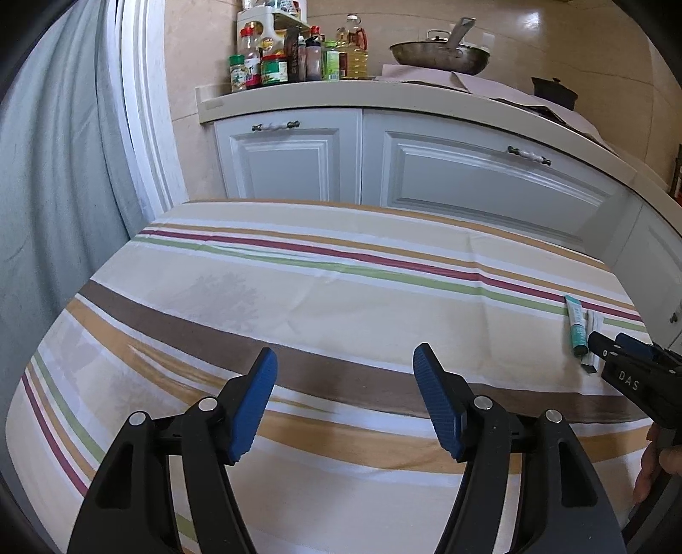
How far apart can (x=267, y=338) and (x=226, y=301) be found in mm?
60

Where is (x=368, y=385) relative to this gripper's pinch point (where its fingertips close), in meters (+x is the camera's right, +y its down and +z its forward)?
(0.015, 0.028, 0.027)

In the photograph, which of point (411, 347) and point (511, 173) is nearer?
point (411, 347)

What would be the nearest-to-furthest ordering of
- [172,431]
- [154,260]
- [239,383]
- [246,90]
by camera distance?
[172,431] → [239,383] → [154,260] → [246,90]

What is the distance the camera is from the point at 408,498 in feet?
0.337

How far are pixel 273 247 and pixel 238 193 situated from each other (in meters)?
0.500

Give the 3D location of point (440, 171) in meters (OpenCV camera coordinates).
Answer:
(0.223, -0.264, 0.535)

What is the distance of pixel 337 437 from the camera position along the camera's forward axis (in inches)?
5.21

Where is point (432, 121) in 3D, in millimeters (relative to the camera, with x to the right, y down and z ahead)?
(187, -351, 454)

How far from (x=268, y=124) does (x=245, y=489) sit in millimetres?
635

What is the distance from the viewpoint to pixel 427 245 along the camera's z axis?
0.273 m

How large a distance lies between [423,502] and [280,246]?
0.259 meters

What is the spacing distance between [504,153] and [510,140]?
0.118 feet

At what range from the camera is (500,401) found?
0.142m

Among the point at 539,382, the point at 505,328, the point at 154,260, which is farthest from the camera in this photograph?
the point at 154,260

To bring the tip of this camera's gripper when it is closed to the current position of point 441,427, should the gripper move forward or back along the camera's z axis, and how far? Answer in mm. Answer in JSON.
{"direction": "back", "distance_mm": 54}

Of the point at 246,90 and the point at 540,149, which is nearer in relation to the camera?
the point at 540,149

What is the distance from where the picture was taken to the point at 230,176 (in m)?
0.624

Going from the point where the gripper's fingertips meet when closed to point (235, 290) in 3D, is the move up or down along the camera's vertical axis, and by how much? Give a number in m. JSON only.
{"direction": "up", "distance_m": 0.031}

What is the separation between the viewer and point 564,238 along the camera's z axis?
54.5 cm

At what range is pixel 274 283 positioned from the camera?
22.9cm

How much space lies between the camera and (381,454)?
0.124 metres

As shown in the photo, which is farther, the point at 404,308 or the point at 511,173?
the point at 511,173

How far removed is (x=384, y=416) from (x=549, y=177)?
0.668 metres

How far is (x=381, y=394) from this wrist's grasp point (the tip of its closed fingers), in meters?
0.046

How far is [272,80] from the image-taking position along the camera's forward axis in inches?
18.61

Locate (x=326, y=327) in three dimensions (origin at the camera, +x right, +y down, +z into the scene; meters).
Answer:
(-0.013, 0.031, 0.193)
